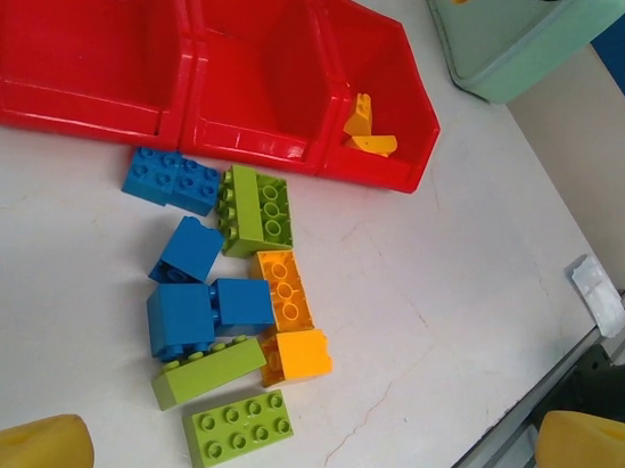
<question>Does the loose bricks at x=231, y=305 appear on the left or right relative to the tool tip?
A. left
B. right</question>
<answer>A</answer>
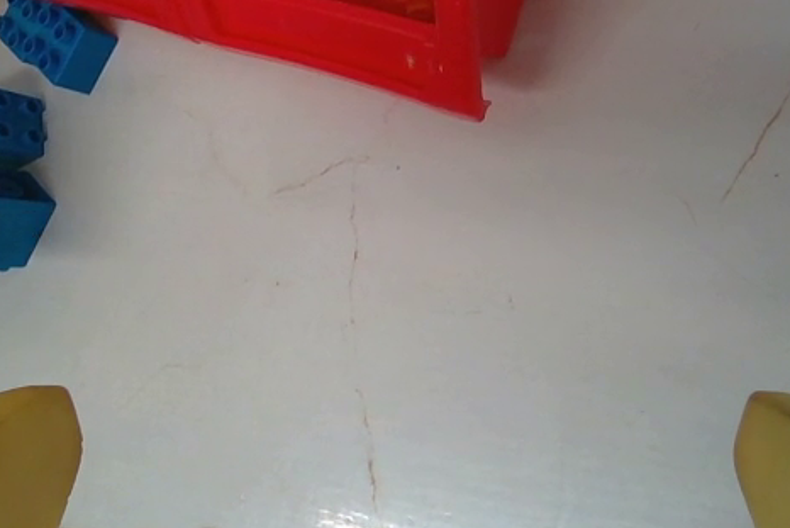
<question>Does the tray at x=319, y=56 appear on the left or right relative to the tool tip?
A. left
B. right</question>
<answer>A</answer>
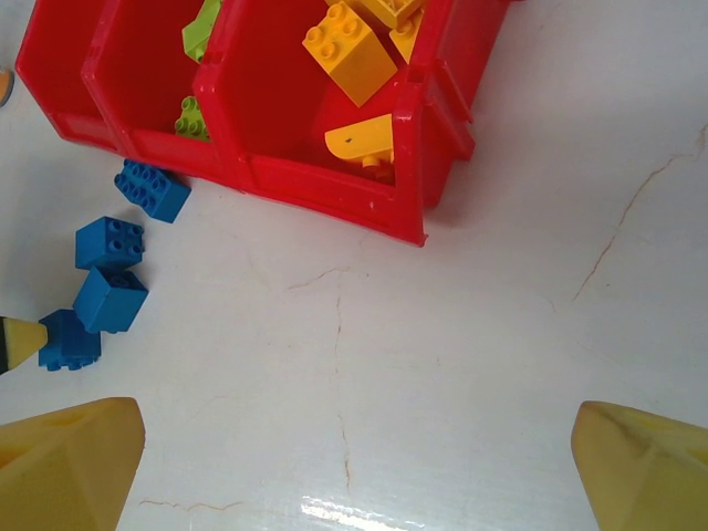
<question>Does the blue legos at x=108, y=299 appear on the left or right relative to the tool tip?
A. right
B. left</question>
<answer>B</answer>
